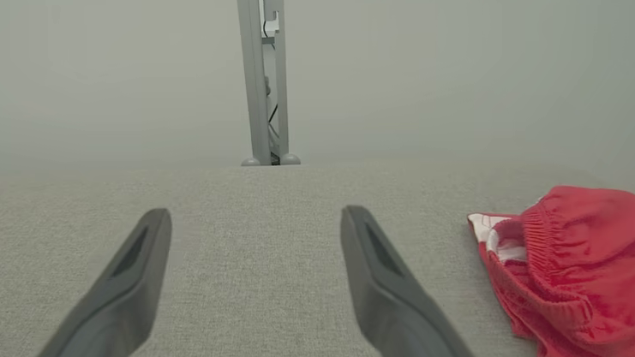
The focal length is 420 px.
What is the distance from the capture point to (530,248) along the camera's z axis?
30.9cm

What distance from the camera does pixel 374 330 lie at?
0.09m

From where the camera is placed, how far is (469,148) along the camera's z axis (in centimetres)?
83.2

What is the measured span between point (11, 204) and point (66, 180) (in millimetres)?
71

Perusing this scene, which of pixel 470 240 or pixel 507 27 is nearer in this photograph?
pixel 470 240

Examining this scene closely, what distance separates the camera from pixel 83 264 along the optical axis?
328 mm

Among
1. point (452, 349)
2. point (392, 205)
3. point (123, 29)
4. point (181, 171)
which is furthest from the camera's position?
point (123, 29)

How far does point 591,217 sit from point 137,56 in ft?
2.19

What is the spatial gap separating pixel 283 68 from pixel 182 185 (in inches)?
14.22

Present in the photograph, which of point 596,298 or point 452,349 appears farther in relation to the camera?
point 596,298

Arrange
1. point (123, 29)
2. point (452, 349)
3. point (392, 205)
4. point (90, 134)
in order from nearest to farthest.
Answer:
point (452, 349), point (392, 205), point (123, 29), point (90, 134)

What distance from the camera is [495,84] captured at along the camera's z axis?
0.78 m

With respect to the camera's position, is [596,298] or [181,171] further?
[181,171]

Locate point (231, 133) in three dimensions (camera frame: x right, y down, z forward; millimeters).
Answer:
(-162, -86, 784)

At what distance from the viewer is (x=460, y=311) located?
0.30 meters

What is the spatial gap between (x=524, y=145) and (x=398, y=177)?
46.6cm

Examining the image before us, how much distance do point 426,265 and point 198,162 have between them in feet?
1.86

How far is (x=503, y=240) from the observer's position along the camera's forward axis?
1.117 feet

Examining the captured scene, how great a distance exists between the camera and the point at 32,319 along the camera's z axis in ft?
0.90

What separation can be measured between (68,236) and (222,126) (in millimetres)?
444

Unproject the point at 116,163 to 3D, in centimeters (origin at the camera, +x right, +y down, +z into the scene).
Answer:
(-39.2, -3.1, 78.0)

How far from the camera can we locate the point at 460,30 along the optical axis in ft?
2.40

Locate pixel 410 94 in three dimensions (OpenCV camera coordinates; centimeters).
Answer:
(16.0, -14.8, 78.0)
